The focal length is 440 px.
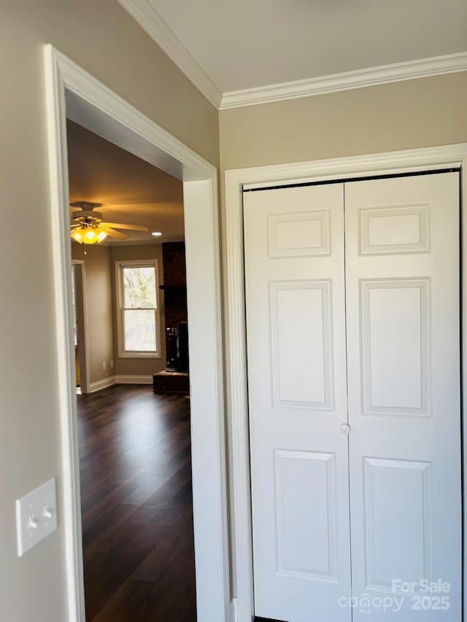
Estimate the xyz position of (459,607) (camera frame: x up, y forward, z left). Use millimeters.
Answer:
(-1289, 1909, -980)

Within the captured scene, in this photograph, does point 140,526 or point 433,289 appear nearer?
point 433,289

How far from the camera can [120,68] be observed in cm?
129

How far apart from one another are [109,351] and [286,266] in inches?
255

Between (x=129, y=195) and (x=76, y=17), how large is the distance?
3.23m

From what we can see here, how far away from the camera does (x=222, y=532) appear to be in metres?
2.02

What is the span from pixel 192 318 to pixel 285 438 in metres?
0.73

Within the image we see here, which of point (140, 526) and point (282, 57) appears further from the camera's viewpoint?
point (140, 526)

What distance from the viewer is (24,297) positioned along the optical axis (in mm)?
914

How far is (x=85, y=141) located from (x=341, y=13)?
178 centimetres

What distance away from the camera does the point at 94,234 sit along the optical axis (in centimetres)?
417

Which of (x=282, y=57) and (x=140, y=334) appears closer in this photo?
(x=282, y=57)

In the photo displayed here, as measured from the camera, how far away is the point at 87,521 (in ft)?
10.5

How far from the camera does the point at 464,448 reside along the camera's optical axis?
74.4 inches

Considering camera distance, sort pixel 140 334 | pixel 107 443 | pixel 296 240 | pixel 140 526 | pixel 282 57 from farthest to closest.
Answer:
pixel 140 334 > pixel 107 443 > pixel 140 526 > pixel 296 240 > pixel 282 57

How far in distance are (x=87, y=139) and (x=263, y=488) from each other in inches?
87.5

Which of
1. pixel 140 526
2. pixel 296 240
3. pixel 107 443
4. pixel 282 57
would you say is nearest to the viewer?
pixel 282 57

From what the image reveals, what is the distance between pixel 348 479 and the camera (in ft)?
6.66

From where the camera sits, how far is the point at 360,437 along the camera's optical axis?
2.01m

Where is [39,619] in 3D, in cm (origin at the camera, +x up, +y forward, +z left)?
(-66, 94, 42)

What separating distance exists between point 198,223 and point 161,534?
7.22 ft

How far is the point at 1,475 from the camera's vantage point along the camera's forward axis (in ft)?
2.82

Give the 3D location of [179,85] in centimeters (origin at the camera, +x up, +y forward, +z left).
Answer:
(87, 169, 21)
